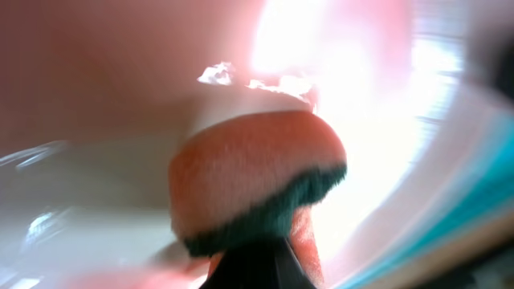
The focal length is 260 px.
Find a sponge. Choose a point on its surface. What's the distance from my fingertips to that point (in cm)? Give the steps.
Where the fingertips would meet: pixel (255, 237), depth ~ 9.5 cm
Sponge: pixel (259, 165), depth ~ 8.1 cm
Forward = object depth - fingertip depth = 8.1 - 9.5 = -1.4 cm
Right of the fingertips ~ 0.1 cm
Down from the fingertips ~ -2.7 cm
Straight-line distance = sqrt(forward**2 + right**2 + down**2) = sqrt((-1.4)**2 + 0.1**2 + (-2.7)**2) = 3.0 cm
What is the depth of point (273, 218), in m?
0.08
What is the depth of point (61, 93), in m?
0.06
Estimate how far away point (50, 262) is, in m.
0.09
